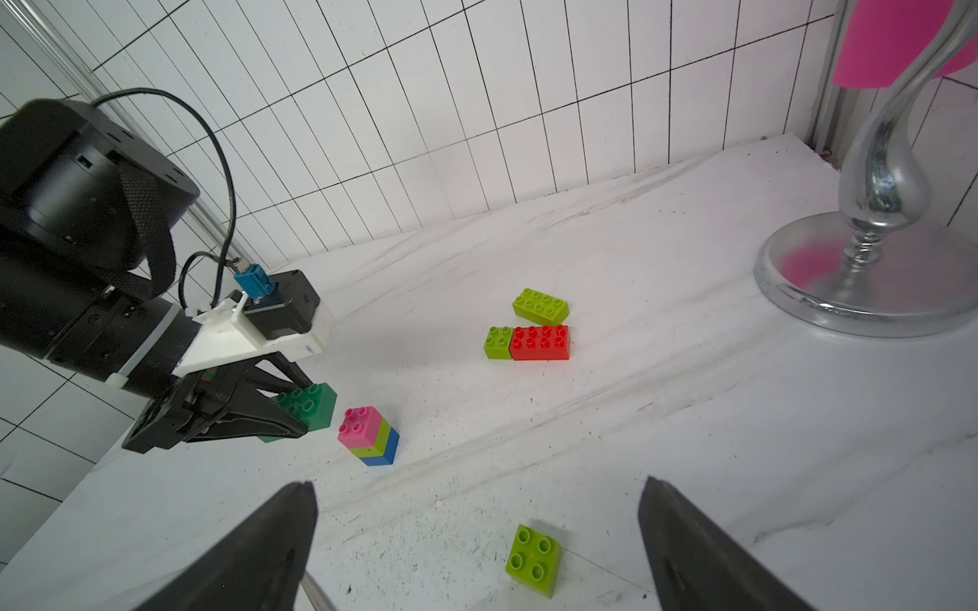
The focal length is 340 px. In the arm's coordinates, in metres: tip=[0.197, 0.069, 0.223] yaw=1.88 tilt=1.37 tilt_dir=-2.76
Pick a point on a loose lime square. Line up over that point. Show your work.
Loose lime square: at (532, 559)
Where the gripper would land: below the image
Error right in the image ≈ -0.025 m
Error up in the image ≈ 0.043 m
Image right, in the arm's axes = (cos(yaw), sin(yaw)) = (cos(1.88), sin(1.88)) = (-0.304, 0.953)
Image up, in the arm's axes = (-sin(yaw), cos(yaw)) = (-0.953, -0.304)
Move = error right * image right + error up * image up = -0.025 * (-0.304, 0.953) + 0.043 * (-0.953, -0.304) = (-0.033, -0.037) m
New position = tip + move = (0.197, 0.069) + (-0.033, -0.037) = (0.164, 0.032) m
Length of the move = sqrt((-0.033)^2 + (-0.037)^2) = 0.050 m
Lined up already (within 0.02 m)? 0.050 >= 0.02, so no
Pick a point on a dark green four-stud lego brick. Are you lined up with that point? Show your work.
Dark green four-stud lego brick: at (309, 404)
Where the gripper would land: below the image
Error right in the image ≈ -0.187 m
Error up in the image ≈ 0.137 m
Image right, in the arm's axes = (cos(yaw), sin(yaw)) = (cos(1.88), sin(1.88)) = (-0.304, 0.953)
Image up, in the arm's axes = (-sin(yaw), cos(yaw)) = (-0.953, -0.304)
Move = error right * image right + error up * image up = -0.187 * (-0.304, 0.953) + 0.137 * (-0.953, -0.304) = (-0.074, -0.220) m
New position = tip + move = (0.197, 0.069) + (-0.074, -0.220) = (0.123, -0.151) m
Length of the move = sqrt((-0.074)^2 + (-0.220)^2) = 0.232 m
Lined up (within 0.02 m)? 0.232 >= 0.02, so no
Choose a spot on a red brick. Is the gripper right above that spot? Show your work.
Red brick: at (540, 342)
Where the gripper would land: below the image
Error right in the image ≈ 0.009 m
Error up in the image ≈ 0.229 m
Image right, in the arm's axes = (cos(yaw), sin(yaw)) = (cos(1.88), sin(1.88)) = (-0.304, 0.953)
Image up, in the arm's axes = (-sin(yaw), cos(yaw)) = (-0.953, -0.304)
Move = error right * image right + error up * image up = 0.009 * (-0.304, 0.953) + 0.229 * (-0.953, -0.304) = (-0.221, -0.061) m
New position = tip + move = (0.197, 0.069) + (-0.221, -0.061) = (-0.024, 0.008) m
Length of the move = sqrt((-0.221)^2 + (-0.061)^2) = 0.229 m
Lined up (within 0.02 m)? 0.229 >= 0.02, so no
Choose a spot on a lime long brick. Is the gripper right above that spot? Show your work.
Lime long brick: at (540, 307)
Where the gripper would land: below the image
Error right in the image ≈ 0.017 m
Error up in the image ≈ 0.285 m
Image right, in the arm's axes = (cos(yaw), sin(yaw)) = (cos(1.88), sin(1.88)) = (-0.304, 0.953)
Image up, in the arm's axes = (-sin(yaw), cos(yaw)) = (-0.953, -0.304)
Move = error right * image right + error up * image up = 0.017 * (-0.304, 0.953) + 0.285 * (-0.953, -0.304) = (-0.277, -0.070) m
New position = tip + move = (0.197, 0.069) + (-0.277, -0.070) = (-0.080, -0.001) m
Length of the move = sqrt((-0.277)^2 + (-0.070)^2) = 0.286 m
Lined up (within 0.02 m)? 0.286 >= 0.02, so no
